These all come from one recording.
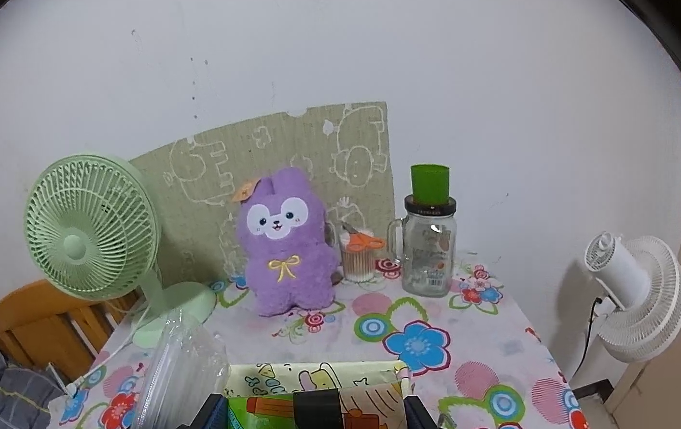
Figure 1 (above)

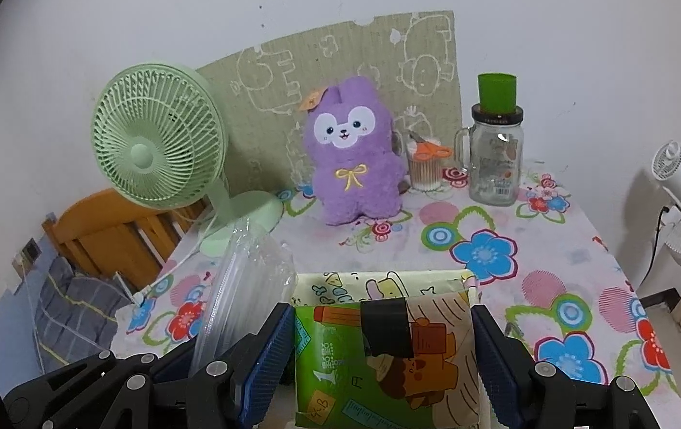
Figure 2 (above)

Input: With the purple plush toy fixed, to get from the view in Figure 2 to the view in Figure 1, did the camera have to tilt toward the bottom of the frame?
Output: No
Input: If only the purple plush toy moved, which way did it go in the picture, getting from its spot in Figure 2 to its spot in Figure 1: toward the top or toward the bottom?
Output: Toward the bottom
